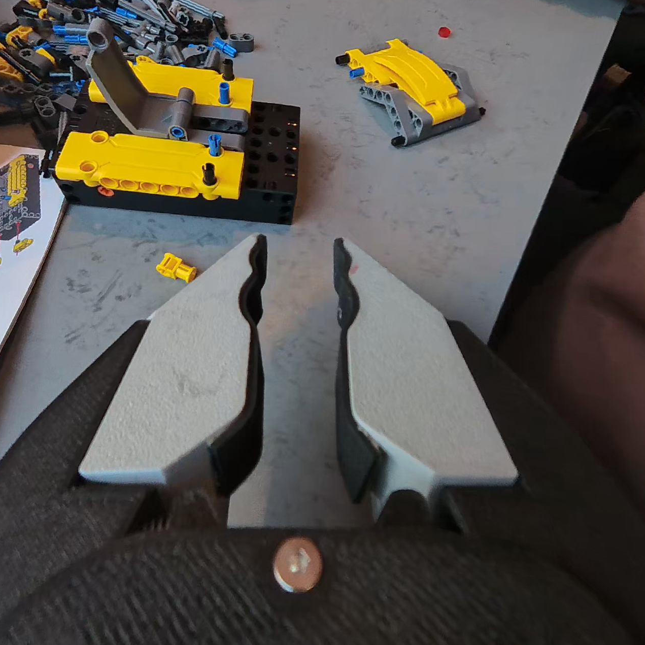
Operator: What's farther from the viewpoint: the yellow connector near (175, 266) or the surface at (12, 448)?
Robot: yellow connector near (175, 266)
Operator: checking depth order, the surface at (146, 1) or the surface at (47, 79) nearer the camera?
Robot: surface at (47, 79)
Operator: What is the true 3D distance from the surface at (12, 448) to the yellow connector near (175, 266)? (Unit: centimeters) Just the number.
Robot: 11.4
